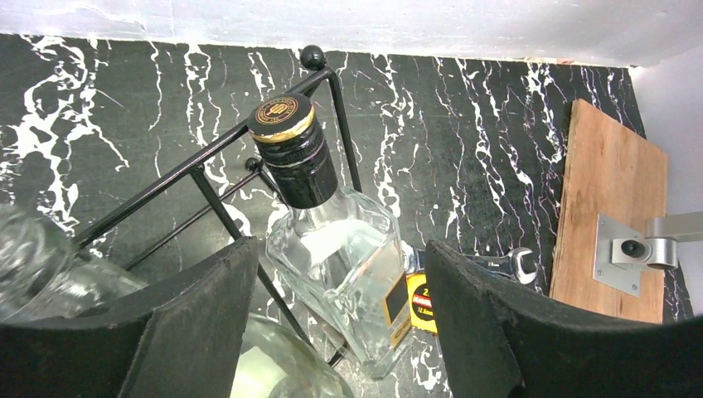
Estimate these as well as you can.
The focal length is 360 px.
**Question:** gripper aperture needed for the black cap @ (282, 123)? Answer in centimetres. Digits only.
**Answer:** 2.6

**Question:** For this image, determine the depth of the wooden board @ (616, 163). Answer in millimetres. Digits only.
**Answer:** 556

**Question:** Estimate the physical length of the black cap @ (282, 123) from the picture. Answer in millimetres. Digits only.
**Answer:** 50

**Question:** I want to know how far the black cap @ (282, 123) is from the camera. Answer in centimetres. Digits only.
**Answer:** 14.0

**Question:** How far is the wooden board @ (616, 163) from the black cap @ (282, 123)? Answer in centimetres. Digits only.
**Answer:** 61.5

